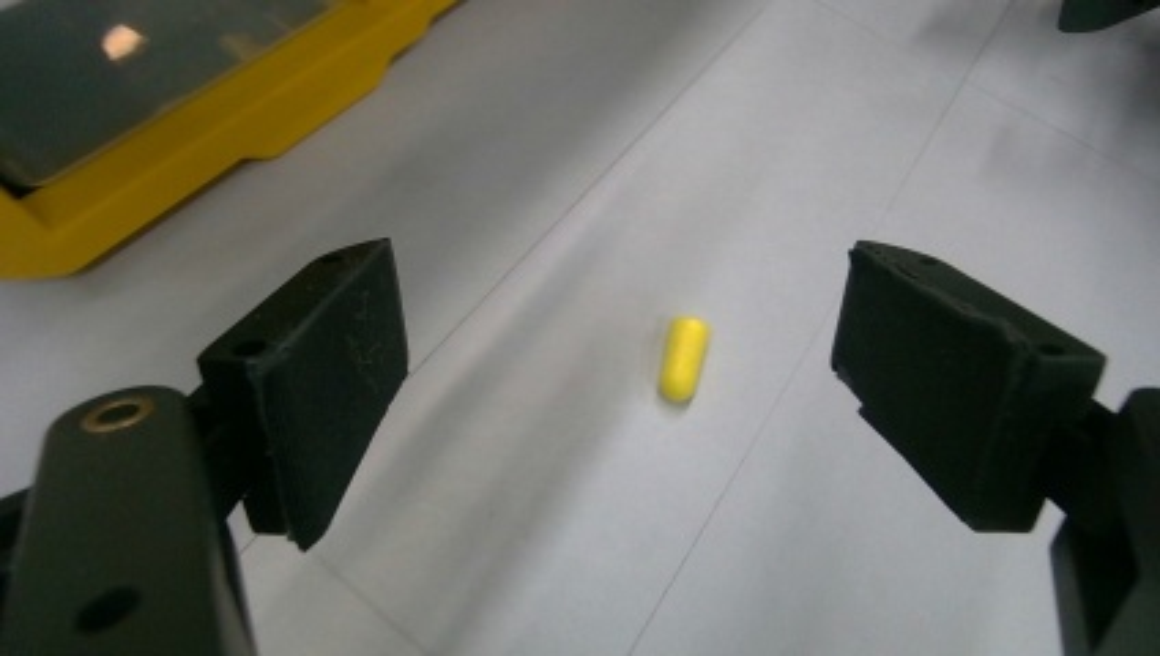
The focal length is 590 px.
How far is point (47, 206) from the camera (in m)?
0.15
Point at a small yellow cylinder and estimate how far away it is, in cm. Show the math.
Position in the image: (688, 345)
Opposite edges: (676, 403), (692, 317)
Apparent span = sqrt((692 - 676)^2 + (403 - 317)^2) = 87 px
Real span ≈ 2.6 cm
Depth = focal length * real span / apparent span = 590 * 2.6 / 87 = 17.6 cm
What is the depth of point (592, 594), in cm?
15.0
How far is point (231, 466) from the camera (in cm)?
7.1
